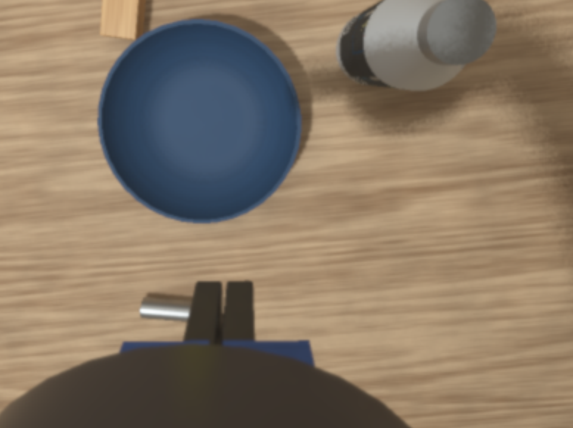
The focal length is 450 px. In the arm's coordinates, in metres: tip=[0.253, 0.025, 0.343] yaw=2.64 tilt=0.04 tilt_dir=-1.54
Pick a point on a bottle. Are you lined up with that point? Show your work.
Bottle: pixel (416, 38)
Spot straight below the gripper: (244, 154)
Gap right in the picture ≈ 0.086 m
Gap up in the picture ≈ 0.079 m
Picture right, in the arm's axes = (cos(yaw), sin(yaw)) = (cos(2.64), sin(2.64)) = (-0.877, 0.481)
Picture up, in the arm's axes = (-sin(yaw), cos(yaw)) = (-0.481, -0.877)
Move = gap right × picture right + gap up × picture up = 0.086 × (-0.877, 0.481) + 0.079 × (-0.481, -0.877) = (-0.113, -0.028) m
Goal = tip + move = (0.253, 0.025) + (-0.113, -0.028) = (0.140, -0.003) m
Length of the move = √((-0.113)² + (-0.028)²) = 0.116 m
Lined up (within 0.02 m)? 0.116 ≥ 0.02, so no
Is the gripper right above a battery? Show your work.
Battery: pixel (165, 309)
Spot straight below the gripper: (244, 154)
Gap right in the picture ≈ -0.070 m
Gap up in the picture ≈ -0.133 m
Picture right, in the arm's axes = (cos(yaw), sin(yaw)) = (cos(2.64), sin(2.64)) = (-0.877, 0.481)
Picture up, in the arm's axes = (-sin(yaw), cos(yaw)) = (-0.481, -0.877)
Move = gap right × picture right + gap up × picture up = -0.070 × (-0.877, 0.481) + (-0.133) × (-0.481, -0.877) = (0.125, 0.083) m
Goal = tip + move = (0.253, 0.025) + (0.125, 0.083) = (0.378, 0.108) m
Length of the move = √(0.125² + 0.083²) = 0.150 m
Lined up (within 0.02 m)? 0.150 ≥ 0.02, so no
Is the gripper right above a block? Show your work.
Block: pixel (122, 9)
Spot straight below the gripper: (244, 154)
Gap right in the picture ≈ -0.087 m
Gap up in the picture ≈ 0.112 m
Picture right, in the arm's axes = (cos(yaw), sin(yaw)) = (cos(2.64), sin(2.64)) = (-0.877, 0.481)
Picture up, in the arm's axes = (-sin(yaw), cos(yaw)) = (-0.481, -0.877)
Move = gap right × picture right + gap up × picture up = -0.087 × (-0.877, 0.481) + 0.112 × (-0.481, -0.877) = (0.022, -0.140) m
Goal = tip + move = (0.253, 0.025) + (0.022, -0.140) = (0.275, -0.115) m
Length of the move = √(0.022² + (-0.140)²) = 0.142 m
Lined up (within 0.02 m)? 0.142 ≥ 0.02, so no
